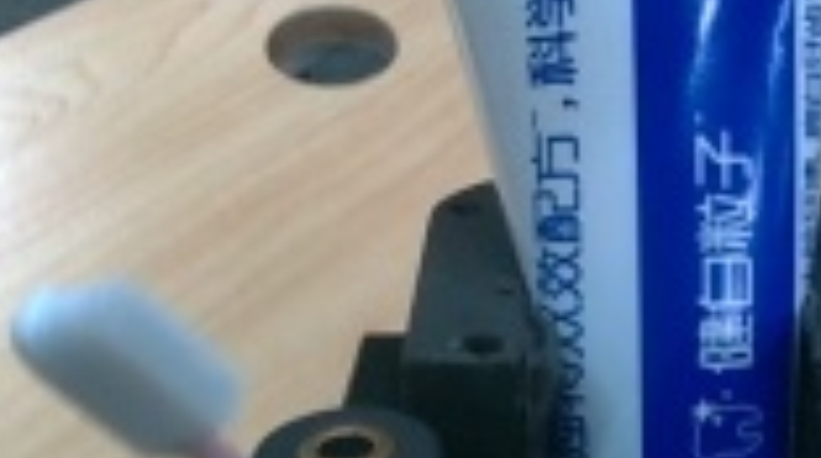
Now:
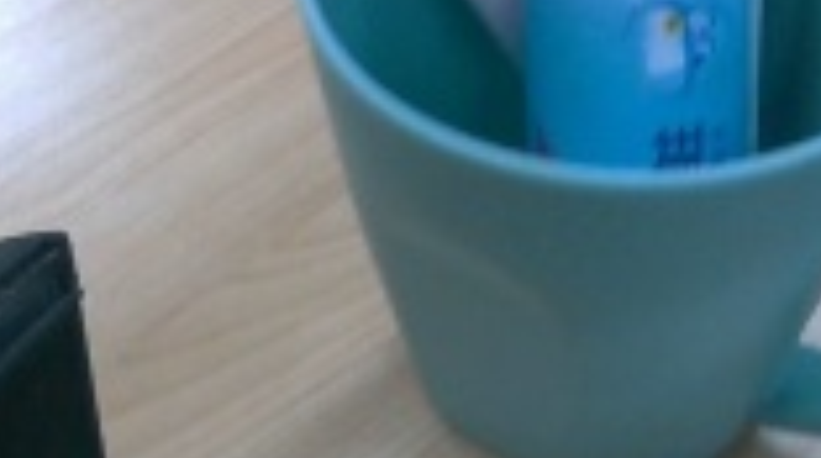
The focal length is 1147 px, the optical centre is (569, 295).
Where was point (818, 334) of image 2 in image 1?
out of view
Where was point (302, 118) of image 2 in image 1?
out of view
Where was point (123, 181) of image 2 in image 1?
out of view
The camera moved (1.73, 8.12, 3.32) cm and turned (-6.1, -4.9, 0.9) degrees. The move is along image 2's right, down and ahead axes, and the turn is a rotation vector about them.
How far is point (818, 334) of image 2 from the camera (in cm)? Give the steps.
In image 1: out of view, so can't triangulate
Depth by eye ≈ 23.8 cm
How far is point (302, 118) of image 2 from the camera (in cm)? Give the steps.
In image 1: out of view, so can't triangulate
Depth by eye ≈ 26.9 cm
